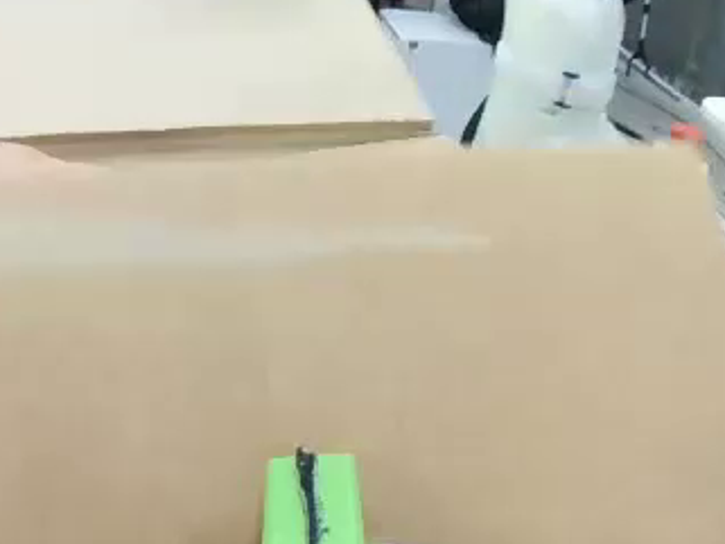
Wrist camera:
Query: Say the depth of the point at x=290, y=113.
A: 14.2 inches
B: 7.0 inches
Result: A
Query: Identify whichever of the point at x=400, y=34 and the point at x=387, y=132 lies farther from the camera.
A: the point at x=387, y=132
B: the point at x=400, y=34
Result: B
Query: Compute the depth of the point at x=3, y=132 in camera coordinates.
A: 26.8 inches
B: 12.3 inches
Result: B
